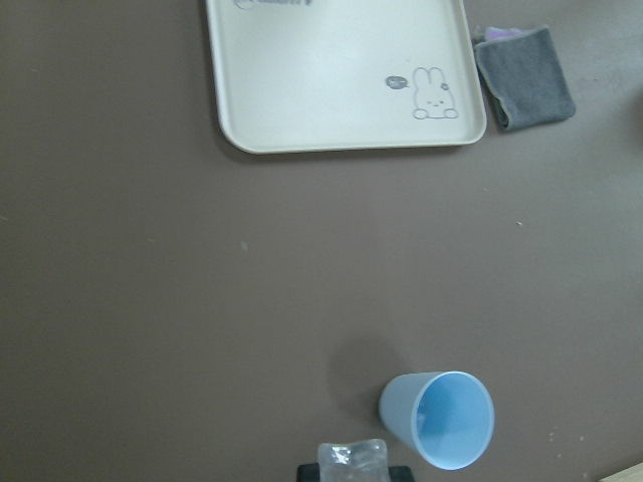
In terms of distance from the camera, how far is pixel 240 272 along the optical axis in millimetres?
400

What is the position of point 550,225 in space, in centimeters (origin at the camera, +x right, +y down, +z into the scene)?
(25.9, -2.1, 53.2)

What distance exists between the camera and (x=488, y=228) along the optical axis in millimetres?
503

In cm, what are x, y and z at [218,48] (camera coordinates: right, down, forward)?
(-9.5, -17.9, 43.0)

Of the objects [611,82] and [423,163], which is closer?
[423,163]

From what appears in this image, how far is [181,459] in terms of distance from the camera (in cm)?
35.7

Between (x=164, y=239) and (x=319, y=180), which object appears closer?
(x=164, y=239)

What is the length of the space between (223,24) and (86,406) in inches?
13.66

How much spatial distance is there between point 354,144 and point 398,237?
102 millimetres

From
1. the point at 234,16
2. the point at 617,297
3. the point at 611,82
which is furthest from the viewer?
the point at 611,82

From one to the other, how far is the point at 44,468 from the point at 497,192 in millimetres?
483

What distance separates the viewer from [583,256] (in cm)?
53.7

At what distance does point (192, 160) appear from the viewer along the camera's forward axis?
0.405m

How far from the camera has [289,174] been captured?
43.6cm

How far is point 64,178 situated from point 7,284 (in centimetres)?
9.0

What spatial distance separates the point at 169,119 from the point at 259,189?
9.7 centimetres

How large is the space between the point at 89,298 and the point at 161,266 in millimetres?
57

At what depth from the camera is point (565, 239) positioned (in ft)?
1.754

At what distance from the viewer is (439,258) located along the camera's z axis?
0.473 m

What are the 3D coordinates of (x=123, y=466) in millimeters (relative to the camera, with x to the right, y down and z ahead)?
(-146, 164, 342)

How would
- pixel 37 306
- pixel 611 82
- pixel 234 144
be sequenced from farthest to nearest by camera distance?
pixel 611 82, pixel 234 144, pixel 37 306

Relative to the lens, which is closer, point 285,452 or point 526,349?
point 285,452

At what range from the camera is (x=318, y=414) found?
1.310ft
